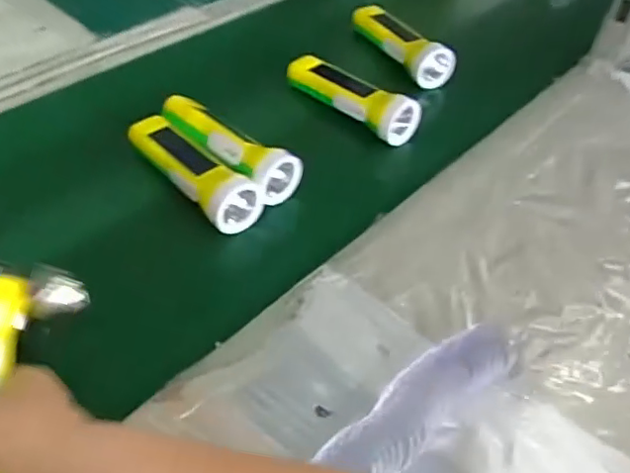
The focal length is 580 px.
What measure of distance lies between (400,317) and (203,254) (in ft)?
0.656

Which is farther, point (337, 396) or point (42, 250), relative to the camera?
point (42, 250)

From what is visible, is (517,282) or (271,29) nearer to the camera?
(517,282)

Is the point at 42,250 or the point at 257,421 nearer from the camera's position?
the point at 257,421

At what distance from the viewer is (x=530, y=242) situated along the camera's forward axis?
56.2 cm

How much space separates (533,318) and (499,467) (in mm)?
146

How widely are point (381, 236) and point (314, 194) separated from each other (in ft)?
0.453

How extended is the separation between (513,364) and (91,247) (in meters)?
0.379

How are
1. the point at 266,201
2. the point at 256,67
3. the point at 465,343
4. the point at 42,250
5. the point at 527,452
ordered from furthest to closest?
the point at 256,67 → the point at 266,201 → the point at 42,250 → the point at 465,343 → the point at 527,452

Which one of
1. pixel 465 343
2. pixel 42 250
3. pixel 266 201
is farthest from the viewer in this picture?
pixel 266 201

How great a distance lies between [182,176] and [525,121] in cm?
41.2

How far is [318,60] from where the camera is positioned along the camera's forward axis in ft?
2.339

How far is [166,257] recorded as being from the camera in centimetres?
54.7

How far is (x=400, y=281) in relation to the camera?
0.520m

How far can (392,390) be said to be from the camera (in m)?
0.438

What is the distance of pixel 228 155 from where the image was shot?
575 millimetres

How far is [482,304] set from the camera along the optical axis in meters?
0.507

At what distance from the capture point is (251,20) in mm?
811

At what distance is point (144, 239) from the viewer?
0.553 metres

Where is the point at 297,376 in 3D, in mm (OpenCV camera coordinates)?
(-14, 108, 447)

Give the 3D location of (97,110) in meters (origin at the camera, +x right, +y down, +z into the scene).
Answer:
(-0.250, -0.145, 0.665)

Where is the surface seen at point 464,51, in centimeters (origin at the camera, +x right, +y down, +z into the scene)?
(19.6, -24.2, 75.9)

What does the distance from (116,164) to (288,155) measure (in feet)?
0.616
